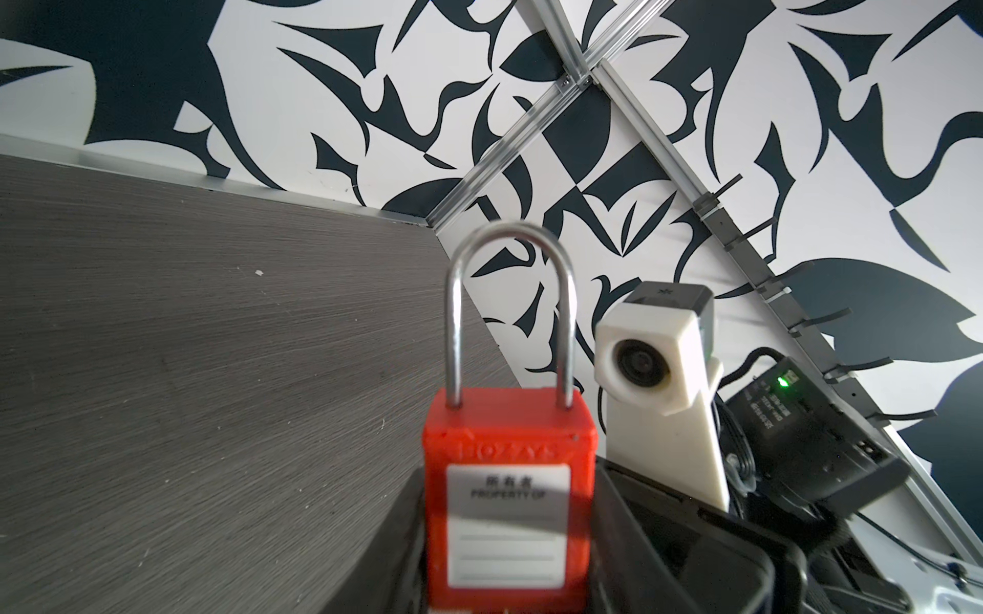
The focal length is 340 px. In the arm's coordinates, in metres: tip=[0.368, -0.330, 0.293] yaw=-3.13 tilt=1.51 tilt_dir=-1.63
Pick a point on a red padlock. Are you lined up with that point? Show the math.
Red padlock: at (510, 442)
Going straight down, the gripper lands: below the image
Error right in the image ≈ -0.020 m
Error up in the image ≈ -0.008 m (measured parallel to the ground, though from here the point appears above the landing spot)
Image right, in the arm's axes = (cos(yaw), sin(yaw)) = (cos(-3.13), sin(-3.13)) = (-1.000, -0.012)
Image up, in the arm's axes = (-sin(yaw), cos(yaw)) = (0.012, -1.000)
Move = error right · image right + error up · image up = -0.020 · (-1.000, -0.012) + (-0.008) · (0.012, -1.000) = (0.020, 0.008) m
Goal = tip + move = (0.368, -0.330) + (0.020, 0.008) = (0.388, -0.322) m
Length of the move = √(0.020² + 0.008²) = 0.022 m
Lined up (within 0.02 m)? 0.022 ≥ 0.02, so no
